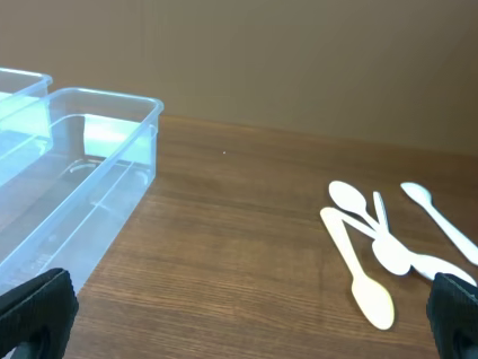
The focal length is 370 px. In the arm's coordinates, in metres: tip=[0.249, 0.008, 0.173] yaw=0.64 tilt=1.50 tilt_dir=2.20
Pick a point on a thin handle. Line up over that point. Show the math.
Thin handle: at (471, 251)
Where the gripper would land: below the picture
Offset right in the picture ≈ 0.262 m
Offset up in the picture ≈ 0.234 m
Picture right, in the arm's axes = (cos(yaw), sin(yaw)) = (cos(0.64), sin(0.64)) = (0.802, 0.597)
Picture up, in the arm's axes = (-sin(yaw), cos(yaw)) = (-0.597, 0.802)
Move = offset right × picture right + offset up × picture up = 0.262 × (0.802, 0.597) + 0.234 × (-0.597, 0.802) = (0.070, 0.344) m
Target = tip + move = (0.249, 0.008) + (0.070, 0.344) = (0.319, 0.352) m
Length of the move = √(0.070² + 0.344²) = 0.351 m
Lined up before moving (within 0.02 m)? 0.351 ≥ 0.02, so no
